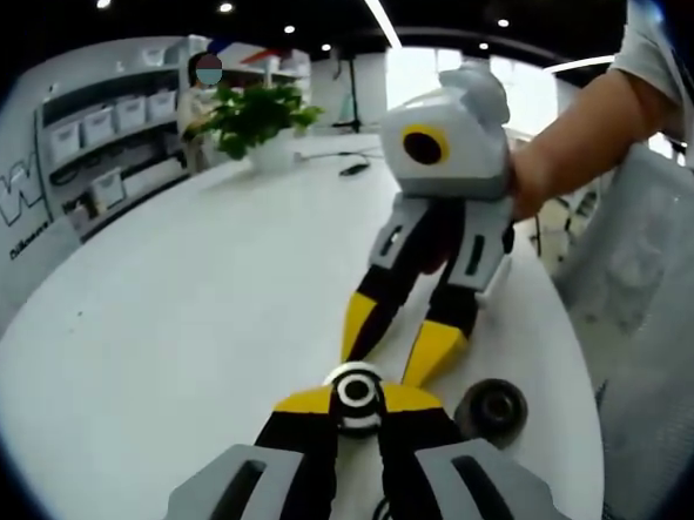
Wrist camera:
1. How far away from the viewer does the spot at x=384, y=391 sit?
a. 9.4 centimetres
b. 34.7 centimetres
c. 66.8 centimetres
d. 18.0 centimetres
a
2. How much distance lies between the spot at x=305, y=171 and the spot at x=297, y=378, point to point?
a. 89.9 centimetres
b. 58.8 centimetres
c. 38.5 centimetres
b
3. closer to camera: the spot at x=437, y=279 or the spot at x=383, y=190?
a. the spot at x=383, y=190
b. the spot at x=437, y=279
b
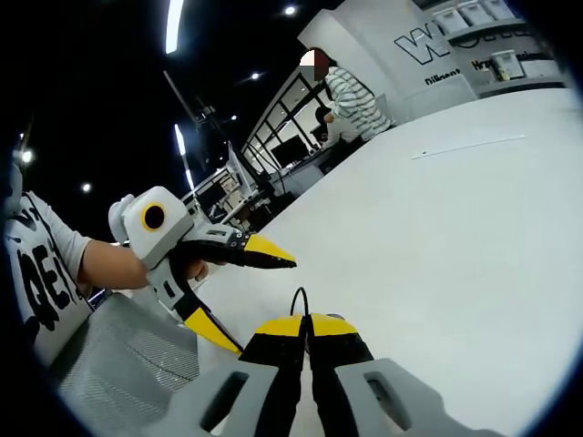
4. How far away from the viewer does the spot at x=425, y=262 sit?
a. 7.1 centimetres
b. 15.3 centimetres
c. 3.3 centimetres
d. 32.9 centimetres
b
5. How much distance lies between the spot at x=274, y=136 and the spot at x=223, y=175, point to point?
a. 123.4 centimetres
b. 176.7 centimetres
b
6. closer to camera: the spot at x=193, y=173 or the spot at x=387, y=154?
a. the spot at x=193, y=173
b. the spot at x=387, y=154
b
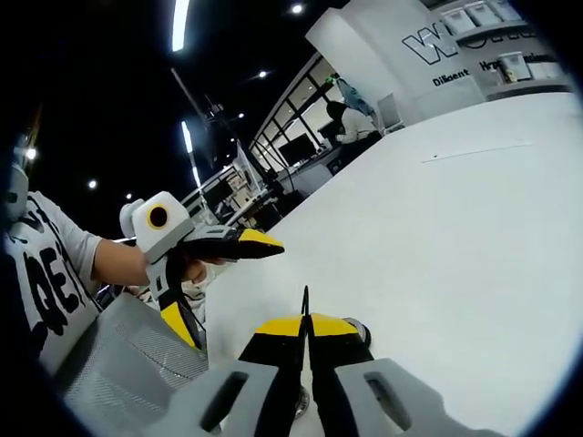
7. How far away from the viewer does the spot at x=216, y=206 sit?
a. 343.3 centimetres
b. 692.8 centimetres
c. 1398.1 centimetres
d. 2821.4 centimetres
a
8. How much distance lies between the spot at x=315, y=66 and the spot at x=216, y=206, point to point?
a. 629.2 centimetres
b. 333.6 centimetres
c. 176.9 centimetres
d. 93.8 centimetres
b
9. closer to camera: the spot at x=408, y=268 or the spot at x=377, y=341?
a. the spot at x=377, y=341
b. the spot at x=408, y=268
a
